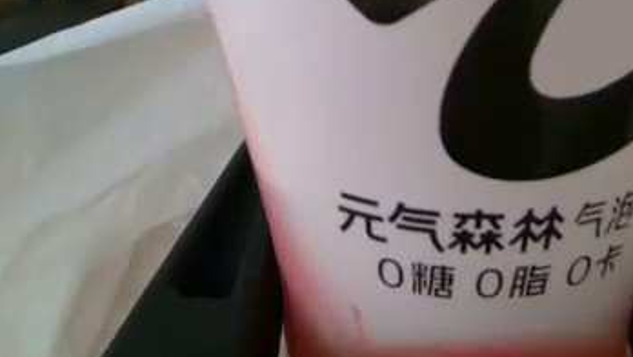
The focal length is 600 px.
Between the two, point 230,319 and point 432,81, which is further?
point 230,319

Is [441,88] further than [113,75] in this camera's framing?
No

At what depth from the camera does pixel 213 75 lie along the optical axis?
0.714 ft

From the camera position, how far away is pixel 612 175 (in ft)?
0.202

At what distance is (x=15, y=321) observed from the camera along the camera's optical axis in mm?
188

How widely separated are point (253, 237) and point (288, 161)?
0.093ft

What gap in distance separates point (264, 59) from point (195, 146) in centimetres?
17.3

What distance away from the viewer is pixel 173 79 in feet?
0.682

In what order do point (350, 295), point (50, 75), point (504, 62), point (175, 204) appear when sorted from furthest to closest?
point (175, 204) → point (50, 75) → point (350, 295) → point (504, 62)

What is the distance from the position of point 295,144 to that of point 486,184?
21mm

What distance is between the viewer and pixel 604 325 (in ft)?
0.259

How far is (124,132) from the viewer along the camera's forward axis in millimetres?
207

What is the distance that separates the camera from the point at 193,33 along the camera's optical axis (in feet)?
0.653

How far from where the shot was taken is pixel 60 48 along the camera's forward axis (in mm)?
180

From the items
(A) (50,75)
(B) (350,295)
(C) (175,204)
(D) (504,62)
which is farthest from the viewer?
(C) (175,204)

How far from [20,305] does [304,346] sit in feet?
0.422

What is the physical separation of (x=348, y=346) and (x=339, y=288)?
1.1 cm

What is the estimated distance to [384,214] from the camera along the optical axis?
0.067 m

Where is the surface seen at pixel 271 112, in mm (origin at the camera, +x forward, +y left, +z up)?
(67, 5, 7)

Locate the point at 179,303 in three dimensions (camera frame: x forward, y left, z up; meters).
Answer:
(0.085, 0.018, -0.016)

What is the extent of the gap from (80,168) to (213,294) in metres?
0.125

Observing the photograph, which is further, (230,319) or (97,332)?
(97,332)

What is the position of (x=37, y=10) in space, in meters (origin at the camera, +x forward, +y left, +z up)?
(0.534, 0.227, 0.140)
